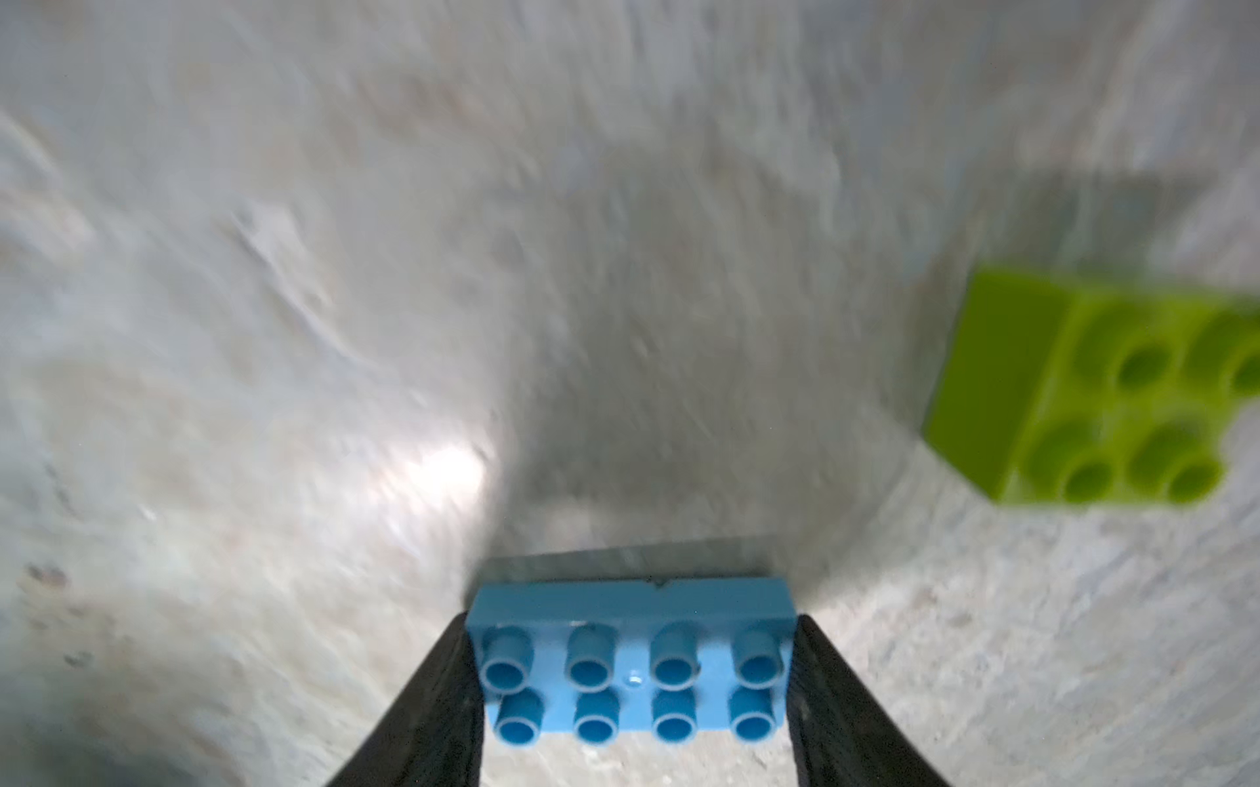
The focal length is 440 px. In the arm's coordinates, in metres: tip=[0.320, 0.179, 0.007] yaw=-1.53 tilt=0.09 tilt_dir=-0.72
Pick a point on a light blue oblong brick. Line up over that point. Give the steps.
Light blue oblong brick: at (630, 653)
Spot straight below the gripper: (644, 640)
Error right in the picture: about -0.003 m
Error up in the picture: about 0.003 m
Picture right, in the arm's axes = (cos(yaw), sin(yaw)) = (cos(-1.53), sin(-1.53)) = (0.041, -0.999)
Picture up, in the arm's axes = (-sin(yaw), cos(yaw)) = (0.999, 0.041)
Move = error right * picture right + error up * picture up = -0.003 * (0.041, -0.999) + 0.003 * (0.999, 0.041) = (0.003, 0.003) m
Target = tip + move = (0.320, 0.179) + (0.003, 0.003) = (0.323, 0.182) m
Distance to move = sqrt(0.003^2 + 0.003^2) = 0.004 m
Lined up before moving (within 0.02 m)? 0.004 < 0.02, so yes
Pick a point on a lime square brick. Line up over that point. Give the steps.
Lime square brick: at (1090, 389)
Spot straight below the gripper: (644, 640)
Error right in the picture: about 0.062 m
Error up in the picture: about 0.060 m
Picture right, in the arm's axes = (cos(yaw), sin(yaw)) = (cos(-1.53), sin(-1.53)) = (0.041, -0.999)
Picture up, in the arm's axes = (-sin(yaw), cos(yaw)) = (0.999, 0.041)
Move = error right * picture right + error up * picture up = 0.062 * (0.041, -0.999) + 0.060 * (0.999, 0.041) = (0.062, -0.059) m
Target = tip + move = (0.320, 0.179) + (0.062, -0.059) = (0.382, 0.120) m
Distance to move = sqrt(0.062^2 + (-0.059)^2) = 0.086 m
Lined up before moving (within 0.02 m)? 0.086 >= 0.02, so no
